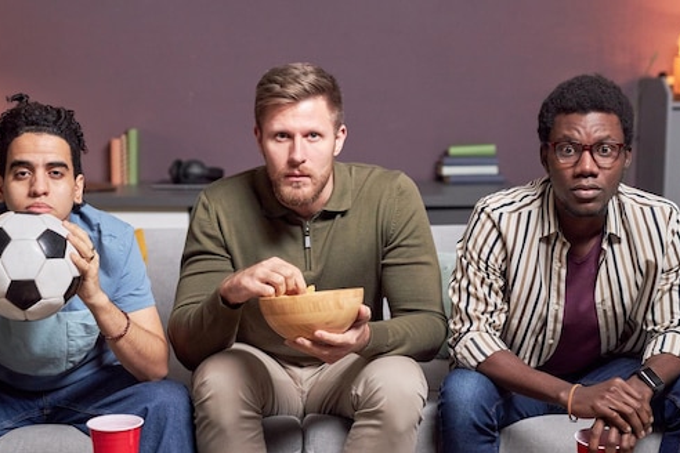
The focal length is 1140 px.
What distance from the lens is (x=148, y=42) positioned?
4.50m

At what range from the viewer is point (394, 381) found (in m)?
2.24

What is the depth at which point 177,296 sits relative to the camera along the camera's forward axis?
244cm

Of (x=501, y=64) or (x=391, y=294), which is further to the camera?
(x=501, y=64)

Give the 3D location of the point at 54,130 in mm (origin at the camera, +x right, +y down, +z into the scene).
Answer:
(-579, -195, 2302)

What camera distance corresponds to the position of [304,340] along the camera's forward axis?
2.05 metres

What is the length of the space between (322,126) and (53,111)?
0.56m

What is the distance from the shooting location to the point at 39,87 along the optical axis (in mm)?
4495

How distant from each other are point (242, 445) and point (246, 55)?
8.36 feet

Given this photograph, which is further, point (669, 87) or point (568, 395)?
point (669, 87)

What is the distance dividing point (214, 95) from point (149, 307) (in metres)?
2.25

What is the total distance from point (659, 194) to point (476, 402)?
7.89 ft

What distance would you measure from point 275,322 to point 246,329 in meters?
0.52

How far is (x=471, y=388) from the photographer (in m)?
2.30

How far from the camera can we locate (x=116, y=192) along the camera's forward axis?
4.15 meters

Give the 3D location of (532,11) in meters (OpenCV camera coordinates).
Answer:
(0.77, -0.86, 4.60)

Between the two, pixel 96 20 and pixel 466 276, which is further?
pixel 96 20

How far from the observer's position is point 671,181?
14.4 ft

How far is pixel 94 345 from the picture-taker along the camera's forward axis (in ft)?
7.95

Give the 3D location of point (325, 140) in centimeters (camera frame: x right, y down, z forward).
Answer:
(-3, -18, 238)

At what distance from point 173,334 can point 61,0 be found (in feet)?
8.12
